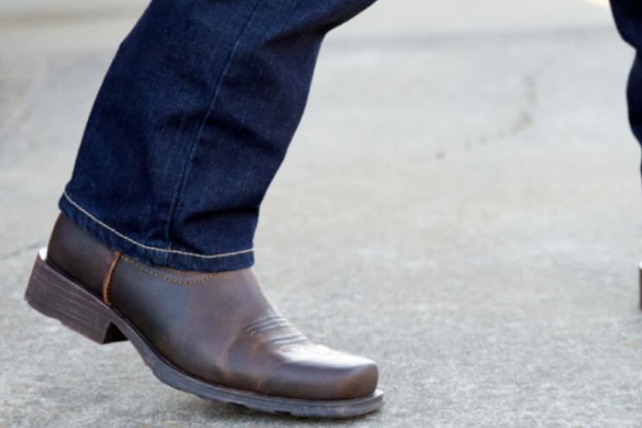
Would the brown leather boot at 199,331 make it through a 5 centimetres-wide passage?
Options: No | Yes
No
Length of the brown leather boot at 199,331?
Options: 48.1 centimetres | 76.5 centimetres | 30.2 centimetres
30.2 centimetres
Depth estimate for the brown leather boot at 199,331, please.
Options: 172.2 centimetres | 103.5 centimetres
172.2 centimetres
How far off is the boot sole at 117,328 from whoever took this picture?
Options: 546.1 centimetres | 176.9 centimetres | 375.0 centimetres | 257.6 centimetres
176.9 centimetres
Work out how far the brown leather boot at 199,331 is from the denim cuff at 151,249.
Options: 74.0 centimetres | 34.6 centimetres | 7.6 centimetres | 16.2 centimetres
7.6 centimetres
